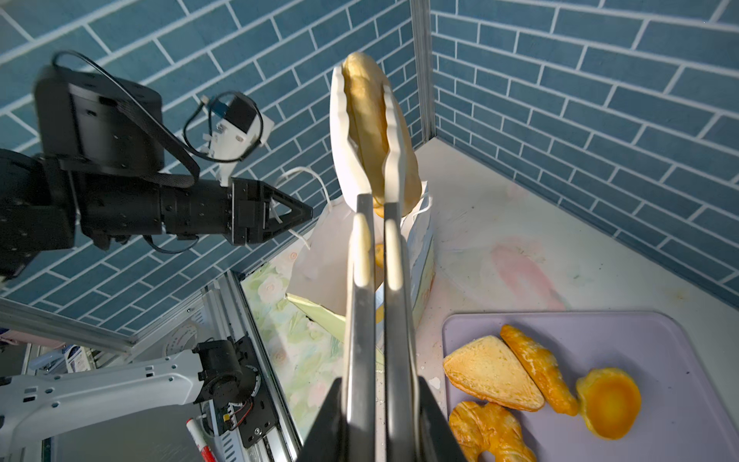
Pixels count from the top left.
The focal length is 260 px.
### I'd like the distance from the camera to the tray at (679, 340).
~0.421 m.

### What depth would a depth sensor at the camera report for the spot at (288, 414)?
~0.509 m.

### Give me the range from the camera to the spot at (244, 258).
~0.748 m.

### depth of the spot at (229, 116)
~0.267 m.

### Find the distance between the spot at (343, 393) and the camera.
~0.067 m.

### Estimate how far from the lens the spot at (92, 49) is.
~0.379 m.

